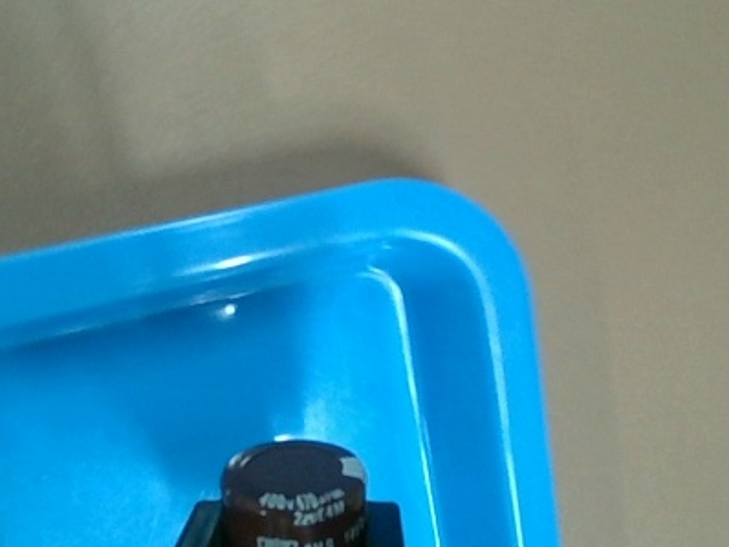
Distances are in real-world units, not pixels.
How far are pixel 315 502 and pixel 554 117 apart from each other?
0.447ft

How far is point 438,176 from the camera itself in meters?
0.20

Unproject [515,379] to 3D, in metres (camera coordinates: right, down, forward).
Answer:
(0.038, 0.027, 0.182)

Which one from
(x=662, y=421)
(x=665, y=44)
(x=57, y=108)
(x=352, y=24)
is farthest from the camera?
(x=662, y=421)

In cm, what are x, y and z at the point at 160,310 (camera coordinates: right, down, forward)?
(-5.2, 0.9, 17.9)

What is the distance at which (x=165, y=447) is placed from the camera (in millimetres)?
185

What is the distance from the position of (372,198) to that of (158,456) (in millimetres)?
90

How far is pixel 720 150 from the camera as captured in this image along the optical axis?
231mm

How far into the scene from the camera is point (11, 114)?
16.5cm

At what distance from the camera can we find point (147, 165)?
0.577ft

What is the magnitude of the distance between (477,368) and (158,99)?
10.5 cm

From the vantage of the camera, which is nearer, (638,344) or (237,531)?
(237,531)

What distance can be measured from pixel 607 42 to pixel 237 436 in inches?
6.13

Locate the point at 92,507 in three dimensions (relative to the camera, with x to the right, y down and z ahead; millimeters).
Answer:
(-72, 62, 181)

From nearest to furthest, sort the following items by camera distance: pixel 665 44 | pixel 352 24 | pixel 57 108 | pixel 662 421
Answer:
pixel 57 108 → pixel 352 24 → pixel 665 44 → pixel 662 421

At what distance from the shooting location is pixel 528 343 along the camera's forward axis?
182 millimetres

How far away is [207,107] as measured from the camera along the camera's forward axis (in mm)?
179

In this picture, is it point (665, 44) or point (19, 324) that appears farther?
point (665, 44)

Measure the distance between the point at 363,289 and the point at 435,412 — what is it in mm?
42

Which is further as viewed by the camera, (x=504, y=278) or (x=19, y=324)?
(x=504, y=278)

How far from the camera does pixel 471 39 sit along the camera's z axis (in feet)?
0.65

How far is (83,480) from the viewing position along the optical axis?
0.18 meters

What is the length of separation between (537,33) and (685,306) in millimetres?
102
